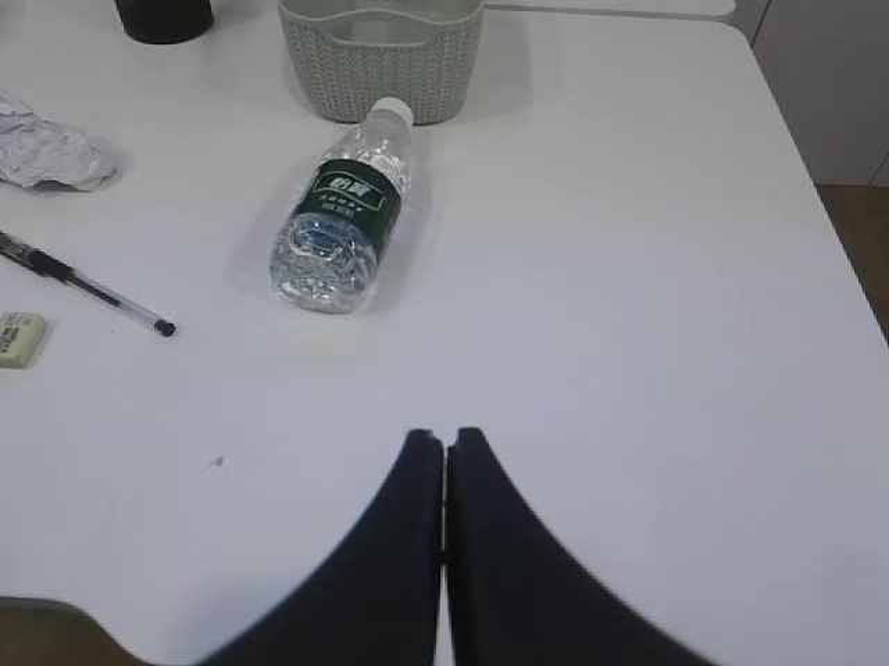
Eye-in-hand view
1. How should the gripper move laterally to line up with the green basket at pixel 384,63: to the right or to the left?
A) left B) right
A
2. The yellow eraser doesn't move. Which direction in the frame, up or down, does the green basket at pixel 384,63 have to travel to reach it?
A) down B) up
A
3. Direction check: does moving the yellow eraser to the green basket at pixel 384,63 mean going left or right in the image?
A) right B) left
A
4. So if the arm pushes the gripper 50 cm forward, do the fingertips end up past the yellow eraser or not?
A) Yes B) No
A
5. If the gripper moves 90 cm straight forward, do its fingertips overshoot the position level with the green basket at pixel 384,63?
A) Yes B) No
A
